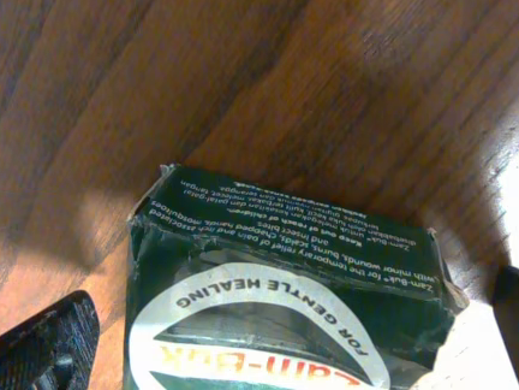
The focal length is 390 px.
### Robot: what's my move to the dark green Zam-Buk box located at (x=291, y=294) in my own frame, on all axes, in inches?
right 0.1, up 0.8, back 0.6

